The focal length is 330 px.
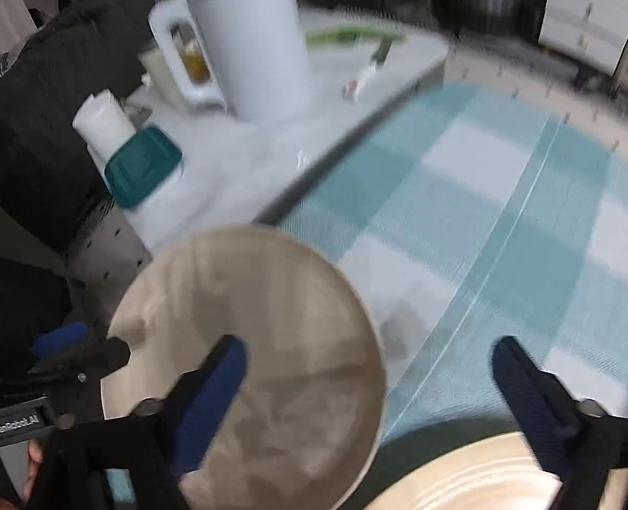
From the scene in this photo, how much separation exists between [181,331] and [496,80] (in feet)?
3.917

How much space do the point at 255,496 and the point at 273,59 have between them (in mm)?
436

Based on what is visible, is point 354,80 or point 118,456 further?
point 354,80

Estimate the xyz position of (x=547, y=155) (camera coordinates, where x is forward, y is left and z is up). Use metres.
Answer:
(0.218, -0.192, 0.085)

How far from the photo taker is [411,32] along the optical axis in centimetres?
49.8

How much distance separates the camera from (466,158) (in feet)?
0.763

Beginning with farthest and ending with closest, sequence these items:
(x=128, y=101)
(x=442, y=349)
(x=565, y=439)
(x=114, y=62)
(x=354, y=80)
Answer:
(x=114, y=62) → (x=128, y=101) → (x=354, y=80) → (x=442, y=349) → (x=565, y=439)

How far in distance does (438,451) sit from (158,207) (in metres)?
0.419

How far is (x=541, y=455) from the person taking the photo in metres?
0.059

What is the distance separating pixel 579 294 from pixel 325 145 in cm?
31.9

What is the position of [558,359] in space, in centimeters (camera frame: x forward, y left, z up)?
(15.2, -14.5, -6.5)

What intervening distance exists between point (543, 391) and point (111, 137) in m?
0.585

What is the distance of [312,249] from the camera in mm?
195

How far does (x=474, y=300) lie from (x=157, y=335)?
0.214m

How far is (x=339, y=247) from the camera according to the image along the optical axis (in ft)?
0.728

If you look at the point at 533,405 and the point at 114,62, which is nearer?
the point at 533,405

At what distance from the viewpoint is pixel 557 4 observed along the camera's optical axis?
69.2 centimetres

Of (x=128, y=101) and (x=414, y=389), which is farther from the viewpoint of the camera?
(x=128, y=101)

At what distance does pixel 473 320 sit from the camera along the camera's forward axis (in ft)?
0.584

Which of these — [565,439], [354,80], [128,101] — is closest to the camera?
[565,439]

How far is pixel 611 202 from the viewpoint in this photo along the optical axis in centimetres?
18.4

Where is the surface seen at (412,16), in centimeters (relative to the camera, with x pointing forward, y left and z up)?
(124.2, -42.5, 116.1)

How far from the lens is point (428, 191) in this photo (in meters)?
0.226
